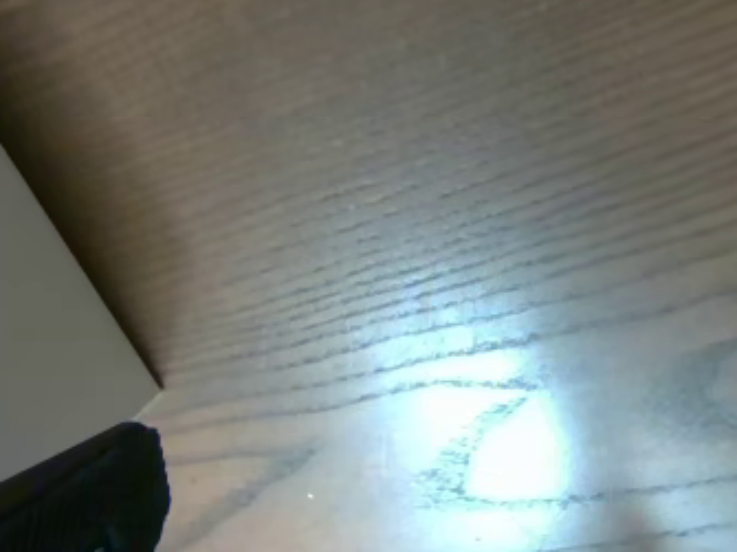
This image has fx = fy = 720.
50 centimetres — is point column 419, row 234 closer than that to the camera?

yes

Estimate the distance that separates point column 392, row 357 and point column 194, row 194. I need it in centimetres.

~8.9 centimetres

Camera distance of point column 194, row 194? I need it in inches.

~10.1 inches

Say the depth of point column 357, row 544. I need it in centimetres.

~29.5 centimetres

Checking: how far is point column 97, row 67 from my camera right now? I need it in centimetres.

~24.9 centimetres

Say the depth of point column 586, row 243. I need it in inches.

~9.0 inches

